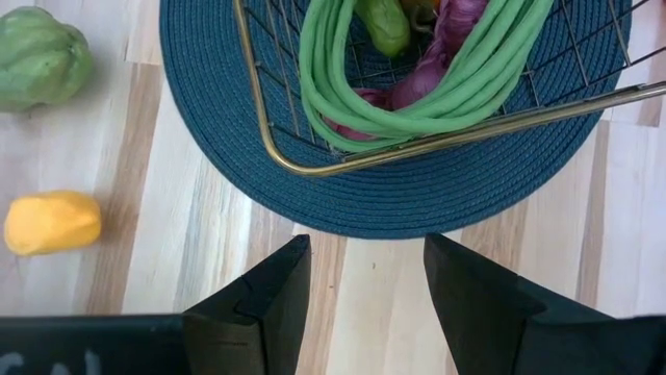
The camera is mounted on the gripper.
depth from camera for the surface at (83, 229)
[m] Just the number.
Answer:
0.25
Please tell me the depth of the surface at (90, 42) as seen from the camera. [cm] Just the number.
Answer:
29
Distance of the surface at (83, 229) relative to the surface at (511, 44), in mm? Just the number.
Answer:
310
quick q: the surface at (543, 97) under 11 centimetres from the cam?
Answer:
nope
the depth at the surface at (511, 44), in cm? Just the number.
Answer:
17
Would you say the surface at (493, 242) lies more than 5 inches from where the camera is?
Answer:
yep
